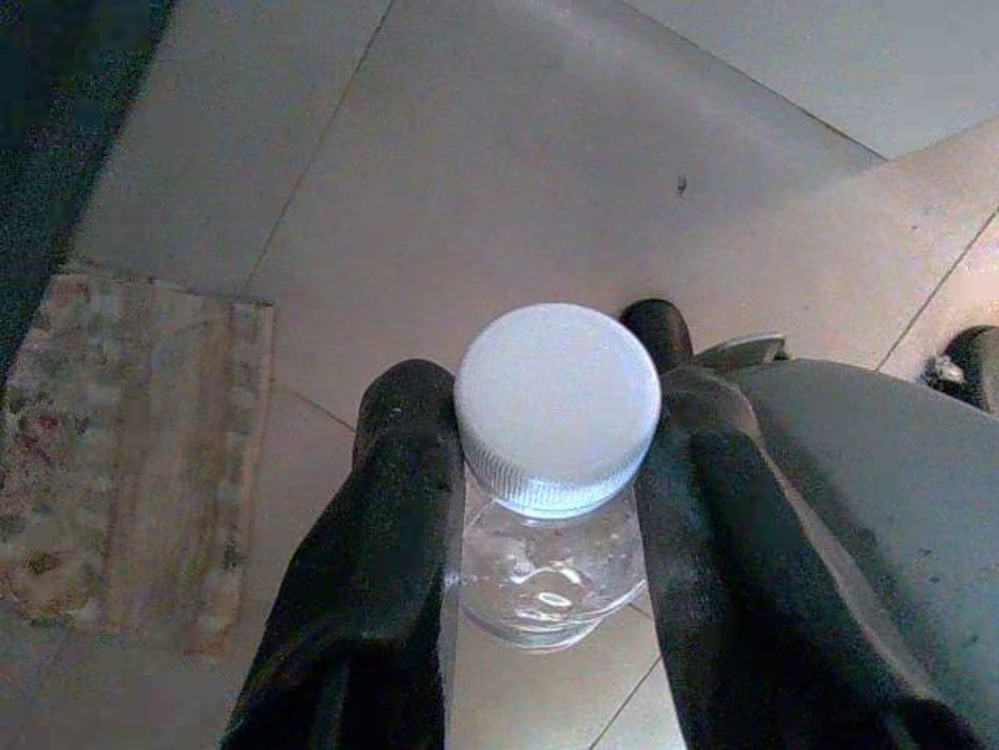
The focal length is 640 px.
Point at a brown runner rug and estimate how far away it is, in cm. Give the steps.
Position in the image: (141, 378)
Opposite edges: (104, 630), (152, 282)
Apparent size = sqrt((152 - 104)^2 + (630 - 282)^2) = 351 px
Actual size ≈ 42.7 cm
Distance = focal length * actual size / apparent size = 640 * 42.7 / 351 = 77.9 cm
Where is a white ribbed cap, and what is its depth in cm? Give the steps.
Position in the image: (556, 389)
Opposite edges: (456, 410), (659, 410)
Apparent size = 659 - 456 = 203 px
Actual size ≈ 2.7 cm
Distance = focal length * actual size / apparent size = 640 * 2.7 / 203 = 8.5 cm
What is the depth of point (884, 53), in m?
0.464
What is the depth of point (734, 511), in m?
0.067
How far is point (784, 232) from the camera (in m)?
0.612
